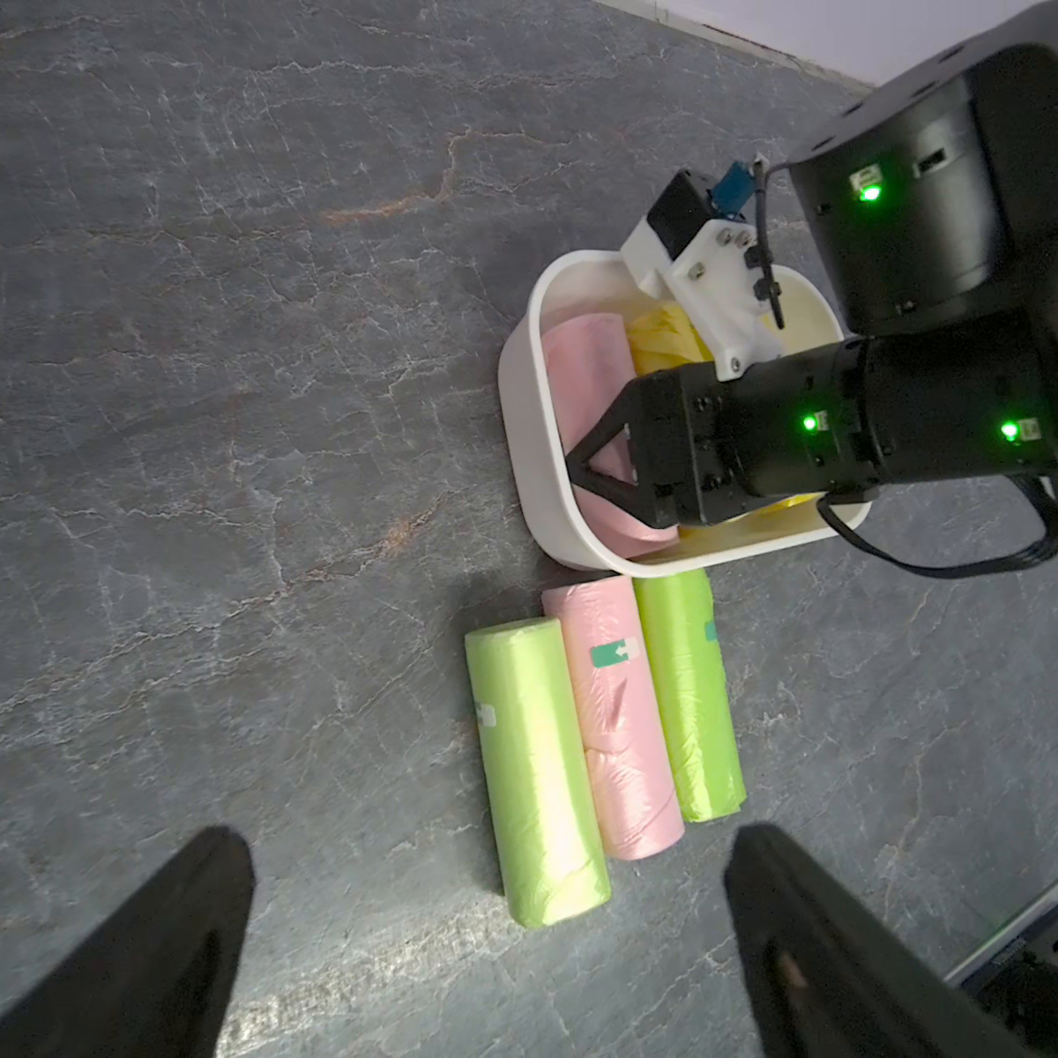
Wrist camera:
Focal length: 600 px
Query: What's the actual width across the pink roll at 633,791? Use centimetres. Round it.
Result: 4 centimetres, roughly.
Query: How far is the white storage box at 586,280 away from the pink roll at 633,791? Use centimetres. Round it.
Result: Looks like 25 centimetres.
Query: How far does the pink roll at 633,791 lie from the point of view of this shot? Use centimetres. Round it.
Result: I'd say 29 centimetres.
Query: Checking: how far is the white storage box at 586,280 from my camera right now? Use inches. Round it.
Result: About 12 inches from the camera.
